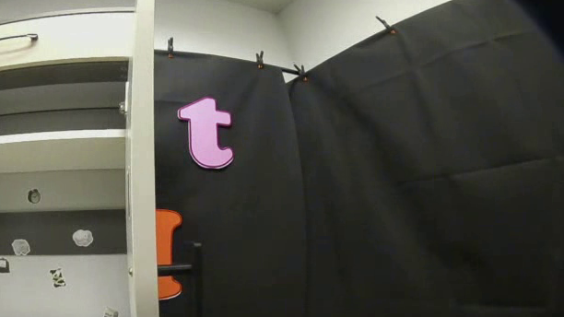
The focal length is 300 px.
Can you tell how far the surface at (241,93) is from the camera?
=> approx. 1.066 metres
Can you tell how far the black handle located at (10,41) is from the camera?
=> approx. 0.307 metres
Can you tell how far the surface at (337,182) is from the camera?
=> approx. 1.020 metres
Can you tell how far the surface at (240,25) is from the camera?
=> approx. 1.770 metres
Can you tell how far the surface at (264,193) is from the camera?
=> approx. 0.956 metres
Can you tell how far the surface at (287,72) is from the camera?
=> approx. 1.278 metres
